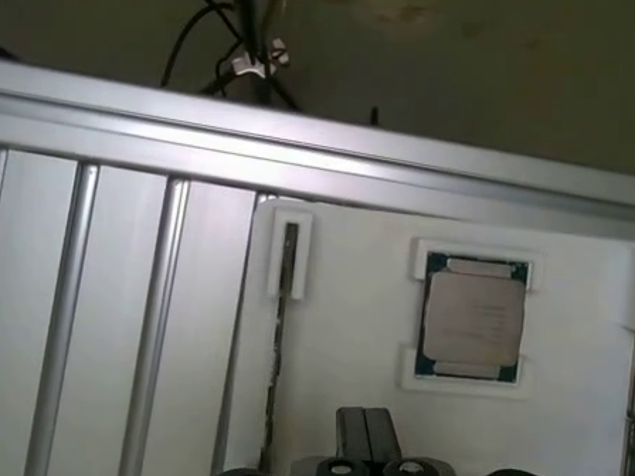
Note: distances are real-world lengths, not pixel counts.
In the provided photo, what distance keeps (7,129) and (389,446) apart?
0.21 meters

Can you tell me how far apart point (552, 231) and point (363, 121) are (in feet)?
2.88

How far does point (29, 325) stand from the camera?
244 millimetres

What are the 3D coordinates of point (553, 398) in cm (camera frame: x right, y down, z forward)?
(10.7, 7.3, 25.3)

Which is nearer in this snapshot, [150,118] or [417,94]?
[150,118]

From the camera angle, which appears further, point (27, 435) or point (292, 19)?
point (292, 19)

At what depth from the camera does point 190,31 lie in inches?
42.41

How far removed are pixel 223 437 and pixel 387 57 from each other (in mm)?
995

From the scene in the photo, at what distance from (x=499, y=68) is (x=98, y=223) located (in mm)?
1069

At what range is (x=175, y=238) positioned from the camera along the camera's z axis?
0.25 meters

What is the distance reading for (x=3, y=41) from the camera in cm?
104.8

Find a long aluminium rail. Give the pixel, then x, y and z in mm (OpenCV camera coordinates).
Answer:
[296,140], at (-9, -44, 252)

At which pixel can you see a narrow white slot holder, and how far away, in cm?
(288, 257), 22.3 cm

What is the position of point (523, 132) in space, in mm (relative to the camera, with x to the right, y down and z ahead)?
(426, -218, 1138)

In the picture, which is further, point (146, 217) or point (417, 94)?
point (417, 94)

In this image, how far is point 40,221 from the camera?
24.4cm

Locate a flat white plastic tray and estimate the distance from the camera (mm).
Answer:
[339, 353], 246 mm

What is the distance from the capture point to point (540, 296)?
0.25 metres

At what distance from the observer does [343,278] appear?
24.6cm

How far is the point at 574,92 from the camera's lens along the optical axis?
115.4 cm
